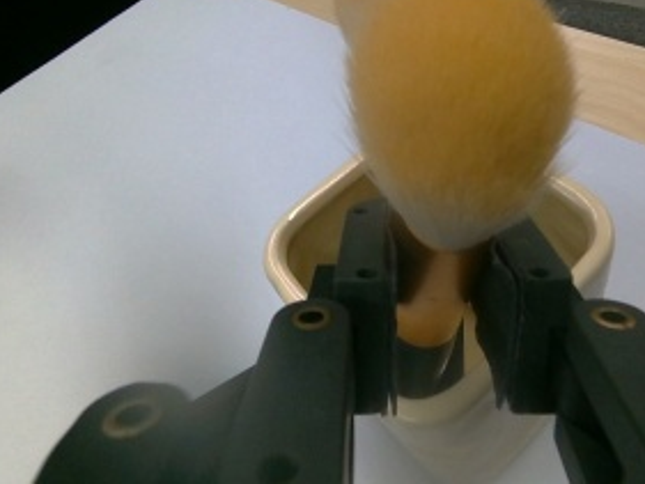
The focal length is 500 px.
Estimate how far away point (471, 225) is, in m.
0.071
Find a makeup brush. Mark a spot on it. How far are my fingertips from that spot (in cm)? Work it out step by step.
Where the fingertips would meet: at (426, 236), depth: about 11.2 cm
Makeup brush: at (460, 83), depth: about 6.1 cm
Ahead = object depth - fingertip depth = 6.1 - 11.2 = -5.1 cm
Right of the fingertips: about 0.0 cm
Down from the fingertips: about -2.2 cm
Straight-line distance = sqrt(ahead^2 + right^2 + down^2) = sqrt((-5.1)^2 + 0.0^2 + (-2.2)^2) = 5.6 cm
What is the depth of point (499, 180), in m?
0.065
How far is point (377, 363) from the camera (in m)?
0.078
